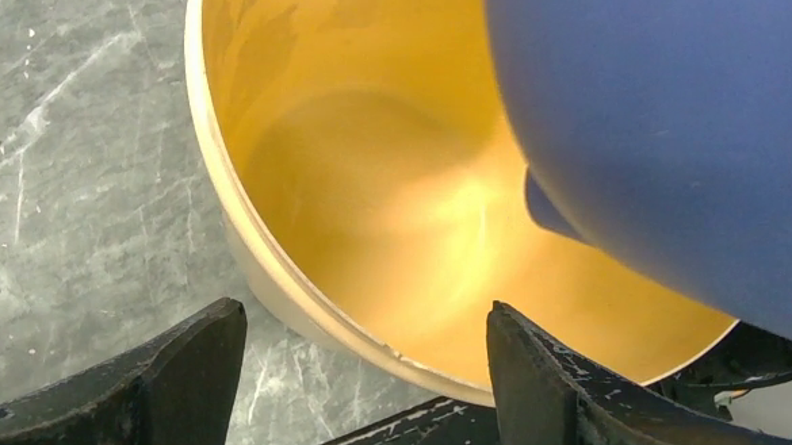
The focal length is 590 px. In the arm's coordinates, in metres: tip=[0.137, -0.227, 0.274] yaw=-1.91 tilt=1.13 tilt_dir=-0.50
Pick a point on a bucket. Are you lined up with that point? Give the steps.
Bucket: pixel (363, 160)
Spot straight below the gripper: (249, 343)
Gap right in the image: about 0.075 m
Gap up in the image: about 0.137 m
Image right, in the arm's axes = (cos(yaw), sin(yaw)) = (cos(-1.91), sin(-1.91)) = (-0.333, -0.943)
Image up, in the arm's axes = (-sin(yaw), cos(yaw)) = (0.943, -0.333)
Move = gap right * image right + gap up * image up = 0.075 * (-0.333, -0.943) + 0.137 * (0.943, -0.333) = (0.104, -0.116) m
Goal = tip + move = (0.137, -0.227) + (0.104, -0.116) = (0.241, -0.343) m
Distance to move = sqrt(0.104^2 + (-0.116)^2) = 0.156 m
Lined up (within 0.02 m)? 0.156 >= 0.02, so no
